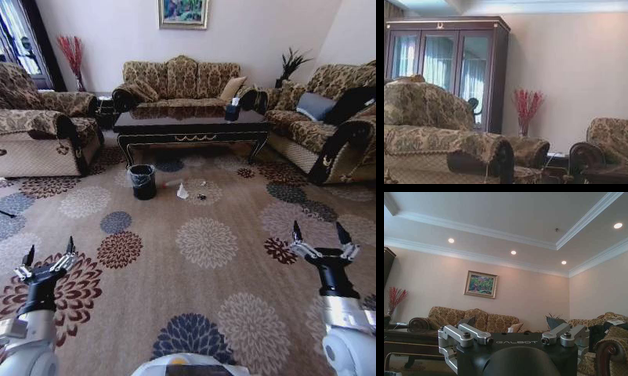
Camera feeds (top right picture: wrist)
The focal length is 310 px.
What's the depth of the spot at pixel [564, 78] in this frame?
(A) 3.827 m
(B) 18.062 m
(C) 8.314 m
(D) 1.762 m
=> A
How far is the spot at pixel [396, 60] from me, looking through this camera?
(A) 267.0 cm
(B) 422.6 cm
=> B
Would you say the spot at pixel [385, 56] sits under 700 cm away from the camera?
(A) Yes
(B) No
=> A
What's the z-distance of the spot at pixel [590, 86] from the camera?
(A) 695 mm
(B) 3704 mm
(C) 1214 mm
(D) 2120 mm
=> B
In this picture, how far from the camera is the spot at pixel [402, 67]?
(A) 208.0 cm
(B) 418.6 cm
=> B
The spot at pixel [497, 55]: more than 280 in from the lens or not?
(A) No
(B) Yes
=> A
